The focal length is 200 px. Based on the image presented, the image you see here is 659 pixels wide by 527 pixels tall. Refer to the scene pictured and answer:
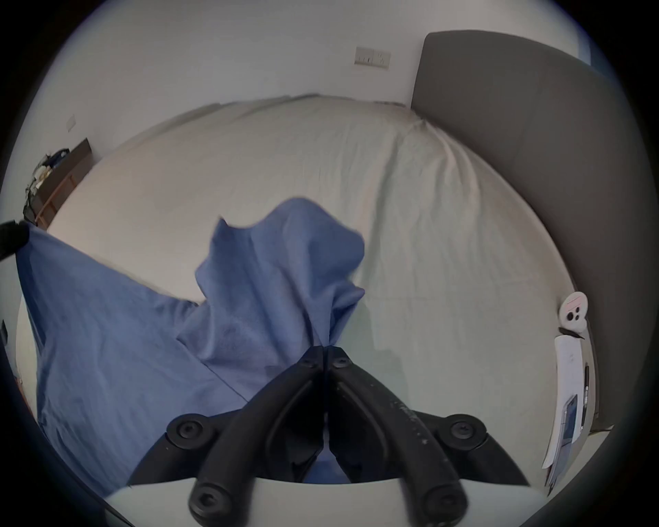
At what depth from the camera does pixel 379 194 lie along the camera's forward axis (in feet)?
0.83

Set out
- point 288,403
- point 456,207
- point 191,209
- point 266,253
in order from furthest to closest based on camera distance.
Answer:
point 456,207 → point 191,209 → point 266,253 → point 288,403

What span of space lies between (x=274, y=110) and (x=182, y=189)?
19.81 inches

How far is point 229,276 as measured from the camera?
0.450ft

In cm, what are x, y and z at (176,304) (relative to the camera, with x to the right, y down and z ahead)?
(-13.5, 3.5, 13.6)

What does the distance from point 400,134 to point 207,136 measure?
53.5 centimetres

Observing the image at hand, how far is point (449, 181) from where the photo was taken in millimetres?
311

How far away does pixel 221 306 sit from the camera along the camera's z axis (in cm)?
12.2

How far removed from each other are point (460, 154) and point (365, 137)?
11.76 inches

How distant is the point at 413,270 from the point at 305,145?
0.31 meters

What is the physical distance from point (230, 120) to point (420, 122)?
0.72m

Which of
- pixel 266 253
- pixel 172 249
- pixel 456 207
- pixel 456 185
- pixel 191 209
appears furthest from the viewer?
pixel 456 185

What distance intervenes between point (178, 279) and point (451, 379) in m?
0.28

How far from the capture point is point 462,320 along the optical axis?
0.521 ft

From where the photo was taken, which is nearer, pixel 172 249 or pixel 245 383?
pixel 245 383

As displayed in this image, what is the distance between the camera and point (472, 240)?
0.22m

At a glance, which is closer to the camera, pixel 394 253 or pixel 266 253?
pixel 266 253

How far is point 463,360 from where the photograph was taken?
136 millimetres

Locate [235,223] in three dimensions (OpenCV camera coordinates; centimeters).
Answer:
(-10.9, -4.7, 20.7)

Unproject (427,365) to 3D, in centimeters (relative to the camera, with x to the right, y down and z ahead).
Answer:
(8.2, 8.5, 13.6)

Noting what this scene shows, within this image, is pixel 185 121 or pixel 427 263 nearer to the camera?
pixel 427 263

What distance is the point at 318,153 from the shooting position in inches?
12.40

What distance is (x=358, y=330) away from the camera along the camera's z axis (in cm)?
15.2
